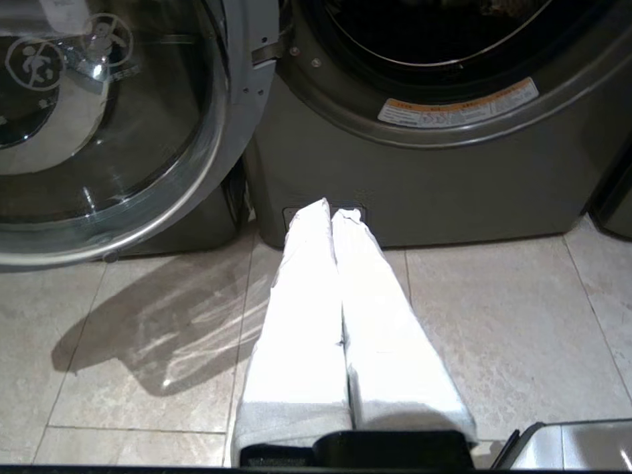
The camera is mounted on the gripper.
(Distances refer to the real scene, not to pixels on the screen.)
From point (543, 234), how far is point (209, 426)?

My estimate is 77.5cm.

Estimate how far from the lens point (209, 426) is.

Point (209, 426) sits about 73.9cm away.

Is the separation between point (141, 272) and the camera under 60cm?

no

